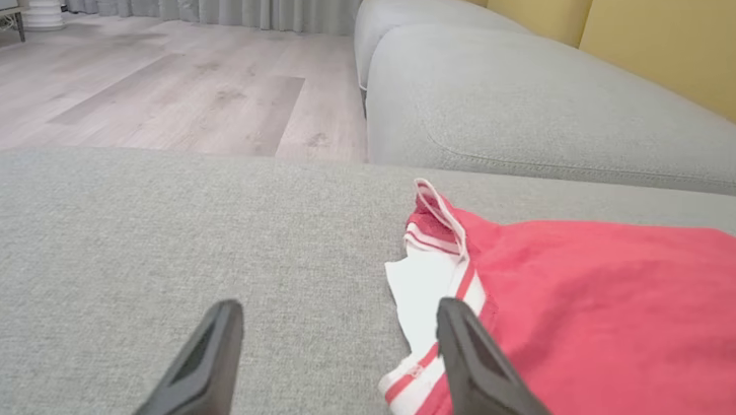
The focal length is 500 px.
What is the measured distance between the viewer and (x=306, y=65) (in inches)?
101.83

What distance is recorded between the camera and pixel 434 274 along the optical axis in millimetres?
243

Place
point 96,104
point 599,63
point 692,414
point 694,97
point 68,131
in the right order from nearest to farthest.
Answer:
point 692,414 → point 694,97 → point 599,63 → point 68,131 → point 96,104

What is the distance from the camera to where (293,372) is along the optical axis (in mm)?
194

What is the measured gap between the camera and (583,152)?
2.070 ft

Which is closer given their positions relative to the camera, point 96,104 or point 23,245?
point 23,245

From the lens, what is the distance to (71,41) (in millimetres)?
2605

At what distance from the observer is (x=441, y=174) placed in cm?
42.2

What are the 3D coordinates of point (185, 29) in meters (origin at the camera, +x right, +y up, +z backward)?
(-1.161, 1.118, -3.230)

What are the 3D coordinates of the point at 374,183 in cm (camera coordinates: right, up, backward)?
(0.5, 1.8, -38.5)

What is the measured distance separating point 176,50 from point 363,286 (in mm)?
2729

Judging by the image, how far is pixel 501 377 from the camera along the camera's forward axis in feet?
0.27

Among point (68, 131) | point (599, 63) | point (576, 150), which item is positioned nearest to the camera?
point (576, 150)

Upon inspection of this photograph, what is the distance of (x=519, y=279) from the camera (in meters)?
0.23

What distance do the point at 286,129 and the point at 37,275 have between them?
4.860ft

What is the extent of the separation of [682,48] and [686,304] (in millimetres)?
1093

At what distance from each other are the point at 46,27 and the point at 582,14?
2768 mm

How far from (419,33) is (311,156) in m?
0.43

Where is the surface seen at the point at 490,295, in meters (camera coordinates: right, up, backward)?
(0.054, -0.039, -0.219)

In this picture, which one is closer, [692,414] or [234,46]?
[692,414]

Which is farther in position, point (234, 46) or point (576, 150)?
point (234, 46)

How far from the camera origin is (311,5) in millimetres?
3514
